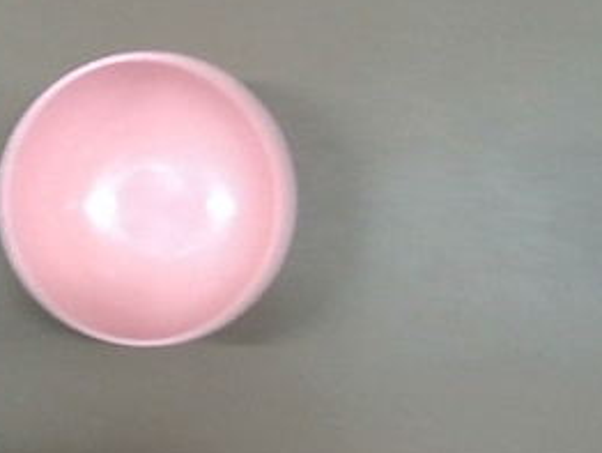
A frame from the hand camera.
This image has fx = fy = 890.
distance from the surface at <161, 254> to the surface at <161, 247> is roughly 0.004 metres
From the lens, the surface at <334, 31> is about 0.478 metres away.
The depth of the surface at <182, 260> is 0.456 metres.
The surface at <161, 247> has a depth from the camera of 0.457 metres.
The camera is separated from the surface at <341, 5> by 0.478 metres.
